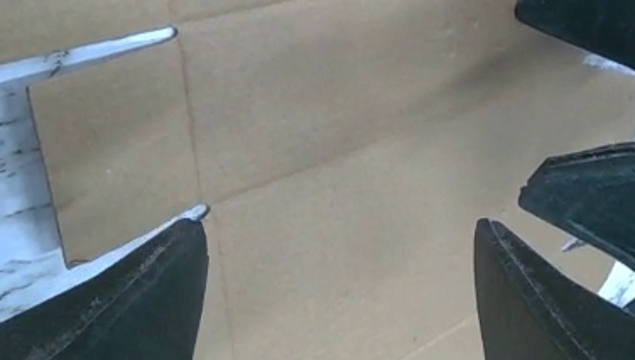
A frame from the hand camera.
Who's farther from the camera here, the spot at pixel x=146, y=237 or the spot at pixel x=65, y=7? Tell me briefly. It would be the spot at pixel x=146, y=237.
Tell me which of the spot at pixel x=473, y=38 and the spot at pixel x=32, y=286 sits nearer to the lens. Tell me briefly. Looks like the spot at pixel x=32, y=286.
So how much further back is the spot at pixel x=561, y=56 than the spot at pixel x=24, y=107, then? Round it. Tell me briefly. Close to 12 cm.
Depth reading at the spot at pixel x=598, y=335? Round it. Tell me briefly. Estimated at 9 cm.
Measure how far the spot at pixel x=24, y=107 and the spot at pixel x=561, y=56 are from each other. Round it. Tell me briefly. I get 20 cm.
